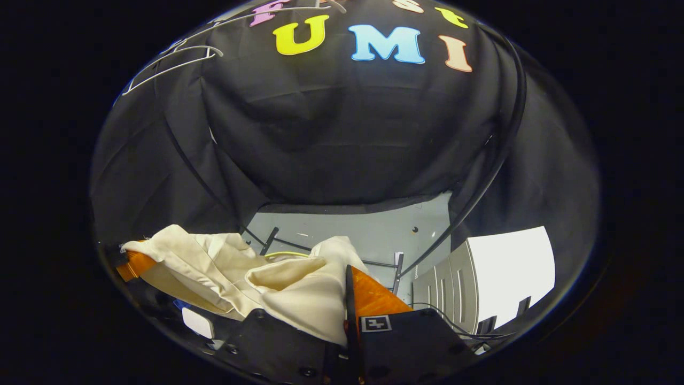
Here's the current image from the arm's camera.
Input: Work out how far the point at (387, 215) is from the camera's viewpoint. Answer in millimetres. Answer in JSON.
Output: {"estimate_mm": 1416}
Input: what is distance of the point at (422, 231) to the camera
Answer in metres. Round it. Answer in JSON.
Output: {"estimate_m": 1.29}
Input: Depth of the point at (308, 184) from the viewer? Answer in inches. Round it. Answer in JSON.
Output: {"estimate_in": 51}
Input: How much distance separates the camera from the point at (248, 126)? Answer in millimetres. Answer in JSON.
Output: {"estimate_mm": 882}
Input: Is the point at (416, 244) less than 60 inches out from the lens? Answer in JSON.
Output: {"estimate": true}
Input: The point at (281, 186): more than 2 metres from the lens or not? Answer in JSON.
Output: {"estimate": false}
